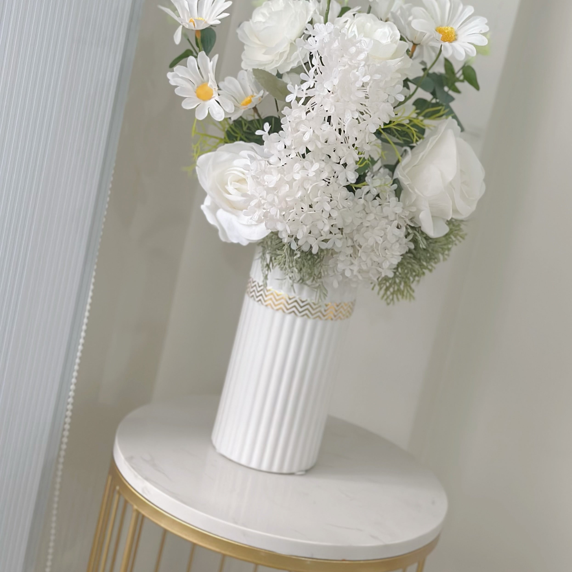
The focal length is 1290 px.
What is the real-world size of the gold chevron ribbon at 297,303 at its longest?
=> Approximately 10.1 cm.
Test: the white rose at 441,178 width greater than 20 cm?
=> No.
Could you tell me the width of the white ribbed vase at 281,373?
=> Approximately 9.8 cm.
